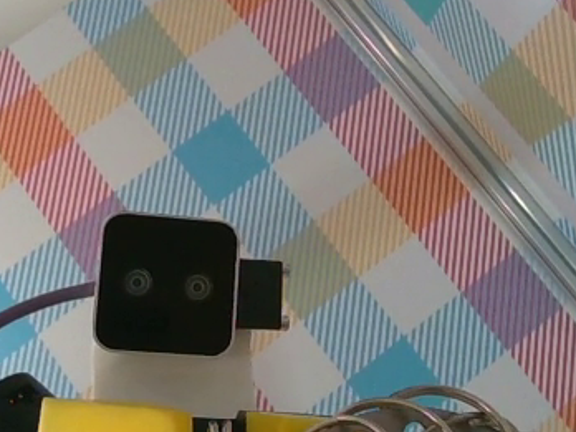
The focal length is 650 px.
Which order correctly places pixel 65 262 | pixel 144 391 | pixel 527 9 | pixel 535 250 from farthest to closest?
pixel 535 250 > pixel 65 262 > pixel 527 9 > pixel 144 391

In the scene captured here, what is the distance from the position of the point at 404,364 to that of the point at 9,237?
1.640 feet

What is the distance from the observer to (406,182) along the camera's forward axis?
824mm

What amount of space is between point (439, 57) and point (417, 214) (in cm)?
18.5

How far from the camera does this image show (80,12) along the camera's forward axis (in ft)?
2.714

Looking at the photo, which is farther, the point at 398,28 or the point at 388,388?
the point at 398,28

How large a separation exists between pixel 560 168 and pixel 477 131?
11.8 centimetres

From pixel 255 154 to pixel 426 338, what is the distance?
0.302 metres

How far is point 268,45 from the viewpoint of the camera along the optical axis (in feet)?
2.766

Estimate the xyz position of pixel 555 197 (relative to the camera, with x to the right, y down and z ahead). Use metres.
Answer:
(0.296, -0.019, 0.765)

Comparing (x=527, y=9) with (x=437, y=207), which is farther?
(x=437, y=207)

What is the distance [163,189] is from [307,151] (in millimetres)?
184

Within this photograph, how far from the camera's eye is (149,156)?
800 mm

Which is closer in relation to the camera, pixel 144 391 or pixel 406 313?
pixel 144 391

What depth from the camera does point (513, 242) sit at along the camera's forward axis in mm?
821

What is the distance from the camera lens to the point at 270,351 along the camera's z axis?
0.764m

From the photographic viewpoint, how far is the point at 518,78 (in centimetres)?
69.3

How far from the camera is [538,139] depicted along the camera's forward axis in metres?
0.727

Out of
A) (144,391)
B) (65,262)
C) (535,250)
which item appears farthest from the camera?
(535,250)

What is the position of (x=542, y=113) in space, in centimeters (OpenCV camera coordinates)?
(25.4, -10.3, 69.7)

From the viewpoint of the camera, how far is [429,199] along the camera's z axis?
82.3cm

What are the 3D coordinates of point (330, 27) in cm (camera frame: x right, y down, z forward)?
(5.1, -23.9, 85.5)

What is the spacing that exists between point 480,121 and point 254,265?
2.133ft
